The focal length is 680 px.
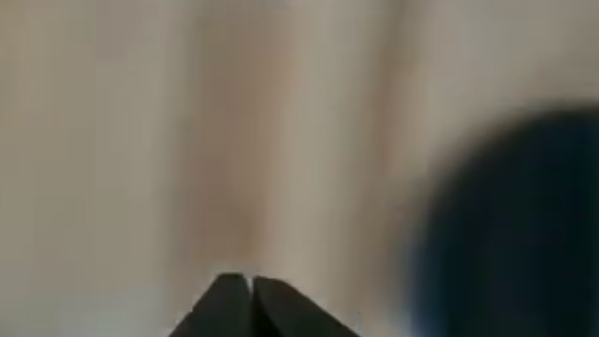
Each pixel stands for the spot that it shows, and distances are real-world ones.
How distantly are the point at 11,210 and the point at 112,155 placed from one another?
4.1 centimetres

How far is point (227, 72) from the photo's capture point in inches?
9.67

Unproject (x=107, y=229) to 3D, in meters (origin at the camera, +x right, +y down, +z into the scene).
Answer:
(-0.069, 0.022, 0.237)

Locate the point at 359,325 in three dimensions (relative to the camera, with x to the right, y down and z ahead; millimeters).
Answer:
(21, 59, 259)

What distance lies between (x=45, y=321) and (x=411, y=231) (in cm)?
13.9

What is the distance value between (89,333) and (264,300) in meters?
0.165

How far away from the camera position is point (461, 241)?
0.257 m

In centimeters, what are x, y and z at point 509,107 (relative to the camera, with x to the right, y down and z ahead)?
(7.7, -2.2, 26.9)

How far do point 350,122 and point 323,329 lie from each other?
175mm

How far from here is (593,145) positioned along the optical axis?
24.8 cm

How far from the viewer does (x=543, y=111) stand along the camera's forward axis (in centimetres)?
27.2

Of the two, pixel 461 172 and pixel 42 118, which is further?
pixel 461 172

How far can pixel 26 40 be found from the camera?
0.753 feet

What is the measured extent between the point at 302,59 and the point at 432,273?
0.093m

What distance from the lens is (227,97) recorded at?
9.68 inches

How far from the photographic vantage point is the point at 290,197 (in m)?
0.252

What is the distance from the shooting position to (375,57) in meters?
0.257

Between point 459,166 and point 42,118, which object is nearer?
point 42,118

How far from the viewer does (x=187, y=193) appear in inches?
9.58

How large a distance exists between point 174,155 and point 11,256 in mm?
69
